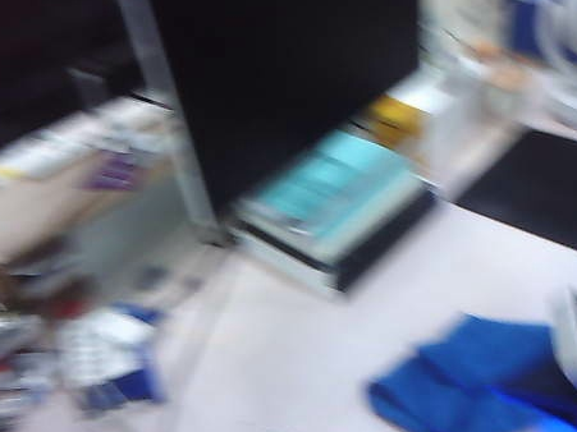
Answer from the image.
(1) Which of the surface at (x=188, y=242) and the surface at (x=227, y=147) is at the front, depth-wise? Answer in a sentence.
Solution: Looking at the surface at (x=188, y=242) and the surface at (x=227, y=147), the camera sits closer to the surface at (x=227, y=147).
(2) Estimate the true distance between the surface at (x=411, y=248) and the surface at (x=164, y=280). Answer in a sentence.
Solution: Between the surface at (x=411, y=248) and the surface at (x=164, y=280), the distance is 0.405m.
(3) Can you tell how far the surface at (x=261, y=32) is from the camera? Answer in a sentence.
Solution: The distance between the camera and the surface at (x=261, y=32) comes out to 0.717m.
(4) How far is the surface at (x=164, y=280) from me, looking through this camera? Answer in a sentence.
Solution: The camera sees the surface at (x=164, y=280) at a depth of 0.961m.
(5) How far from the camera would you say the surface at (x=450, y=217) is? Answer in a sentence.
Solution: The surface at (x=450, y=217) lies at roughly 0.989m from the camera.
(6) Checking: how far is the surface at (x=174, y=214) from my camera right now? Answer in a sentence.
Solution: Measured from the camera, the surface at (x=174, y=214) is 0.945m away.
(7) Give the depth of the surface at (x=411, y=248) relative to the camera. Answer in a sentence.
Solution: The surface at (x=411, y=248) lies at roughly 0.942m from the camera.
